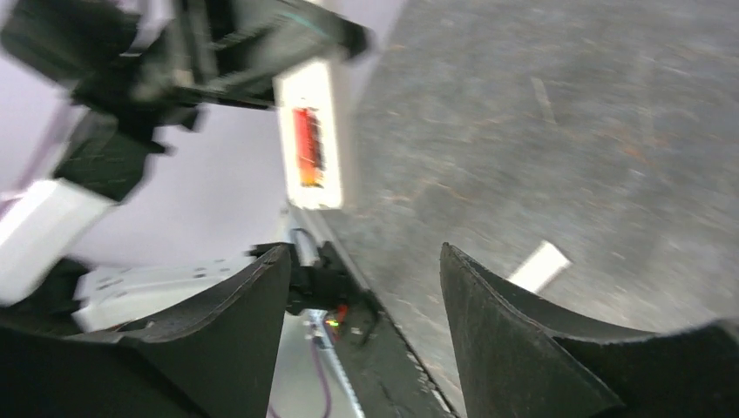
left or right for the red battery at (305, 146) Answer: Left.
How far forward of the tool tip is the red battery at (305, 146), along the tool axis? Roughly is fine. Answer: About 8 cm.
